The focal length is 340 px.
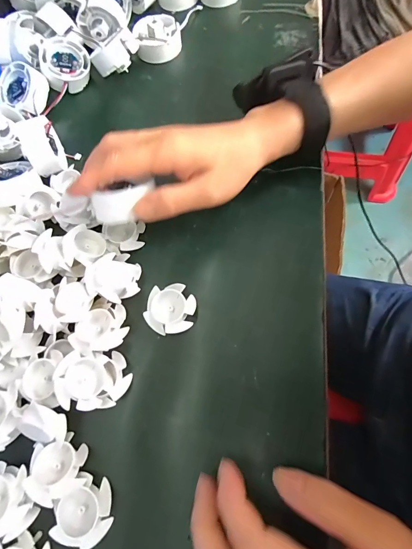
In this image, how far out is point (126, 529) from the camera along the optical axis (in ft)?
0.75

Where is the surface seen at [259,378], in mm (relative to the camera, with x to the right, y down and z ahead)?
(39, 76, 256)

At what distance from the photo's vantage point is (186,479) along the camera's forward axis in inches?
9.39

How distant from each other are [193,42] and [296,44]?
4.71 inches

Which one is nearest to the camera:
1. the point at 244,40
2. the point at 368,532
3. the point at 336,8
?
the point at 368,532

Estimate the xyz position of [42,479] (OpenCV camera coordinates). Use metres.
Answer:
(-0.108, 0.134, 0.223)

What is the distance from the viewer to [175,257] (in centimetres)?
29.3

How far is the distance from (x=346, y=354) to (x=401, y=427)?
89 mm

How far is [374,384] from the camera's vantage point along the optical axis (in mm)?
409

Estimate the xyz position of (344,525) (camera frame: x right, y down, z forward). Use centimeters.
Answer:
(6.7, 12.1, 17.5)

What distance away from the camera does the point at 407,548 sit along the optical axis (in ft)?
0.57

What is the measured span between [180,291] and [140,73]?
278 mm

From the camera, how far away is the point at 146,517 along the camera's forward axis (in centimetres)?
23.3

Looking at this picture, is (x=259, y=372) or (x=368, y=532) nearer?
(x=368, y=532)

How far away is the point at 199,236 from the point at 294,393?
0.478 feet

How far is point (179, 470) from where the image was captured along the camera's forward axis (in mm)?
240

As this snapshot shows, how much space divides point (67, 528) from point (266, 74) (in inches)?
14.17

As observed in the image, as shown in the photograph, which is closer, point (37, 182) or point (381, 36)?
point (37, 182)

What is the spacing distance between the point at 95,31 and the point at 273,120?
266mm

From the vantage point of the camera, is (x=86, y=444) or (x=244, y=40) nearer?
(x=86, y=444)

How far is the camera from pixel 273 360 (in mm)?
263

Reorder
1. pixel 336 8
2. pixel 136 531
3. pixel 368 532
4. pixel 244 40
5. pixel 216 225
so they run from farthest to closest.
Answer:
pixel 336 8 → pixel 244 40 → pixel 216 225 → pixel 136 531 → pixel 368 532

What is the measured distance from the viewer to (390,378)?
0.41 m
